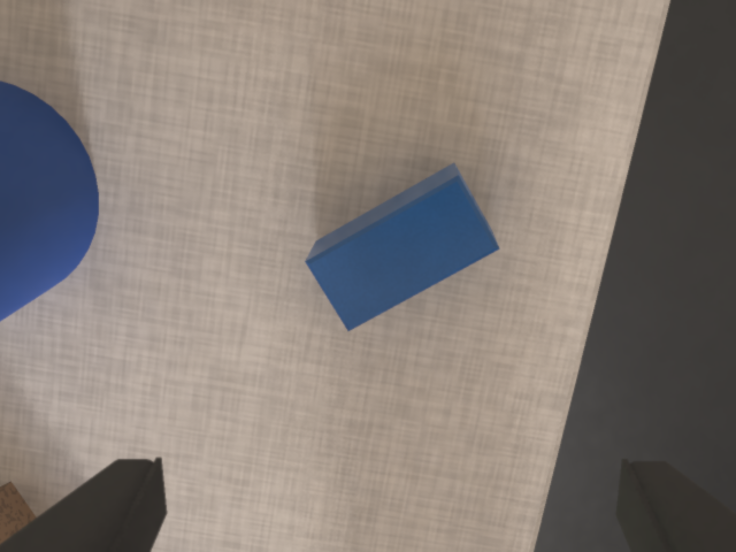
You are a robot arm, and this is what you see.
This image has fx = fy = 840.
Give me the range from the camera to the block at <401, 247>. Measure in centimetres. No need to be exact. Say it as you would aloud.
Twenty-two centimetres.

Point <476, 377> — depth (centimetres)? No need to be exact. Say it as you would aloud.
Twenty-five centimetres.

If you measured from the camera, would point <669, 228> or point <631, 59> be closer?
Point <631, 59>.

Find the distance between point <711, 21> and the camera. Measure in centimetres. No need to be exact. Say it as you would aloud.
One hundred three centimetres.

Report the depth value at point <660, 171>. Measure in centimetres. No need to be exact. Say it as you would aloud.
One hundred eight centimetres.

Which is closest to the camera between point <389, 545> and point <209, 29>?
Point <209, 29>.

